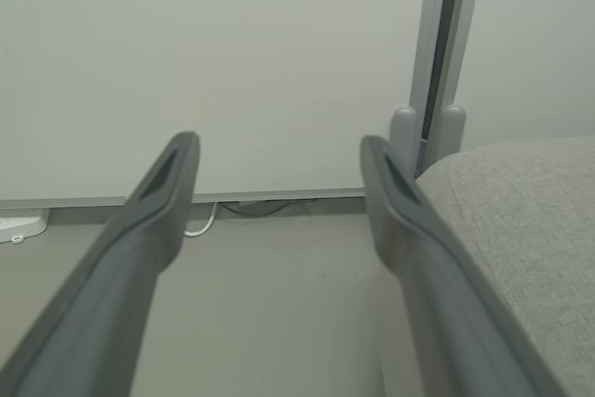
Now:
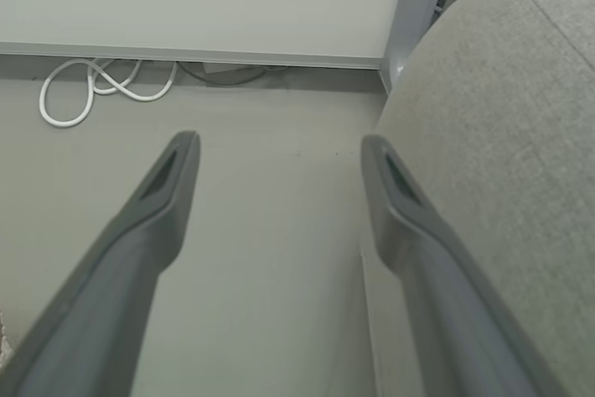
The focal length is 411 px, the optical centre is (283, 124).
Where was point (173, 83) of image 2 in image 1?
[214, 218]
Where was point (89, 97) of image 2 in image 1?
hidden
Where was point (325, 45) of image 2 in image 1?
[336, 180]
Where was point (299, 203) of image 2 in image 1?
[328, 318]
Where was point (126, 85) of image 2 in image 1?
hidden
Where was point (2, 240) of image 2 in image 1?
hidden
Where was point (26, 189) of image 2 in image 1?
hidden
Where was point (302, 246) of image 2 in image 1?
[335, 356]
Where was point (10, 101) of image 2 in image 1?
[84, 244]
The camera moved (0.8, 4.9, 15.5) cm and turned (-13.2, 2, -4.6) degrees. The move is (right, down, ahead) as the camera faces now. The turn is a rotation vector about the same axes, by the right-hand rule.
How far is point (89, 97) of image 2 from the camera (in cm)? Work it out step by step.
Match in image 1: hidden, so can't triangulate
Depth by eye ≈ 61.9 cm
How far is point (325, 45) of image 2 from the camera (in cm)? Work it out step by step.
Match in image 1: (336, 180)
Lens distortion: small
Without the rotation = (336, 180) rotated by (13.2, -2, 4.6) degrees = (320, 88)
Shift in y = 88 − 45 = 43 px
Pixels from centre = 88 − 124 = -36 px
Depth = (focal length × move down − pixels from centre × move ahead) ÷ shift = (411 × 4.9 − (-36) × 15.5) ÷ 43 = (2013.9 − (-558)) ÷ 43 = 2571.9 ÷ 43 = 59.8 cm
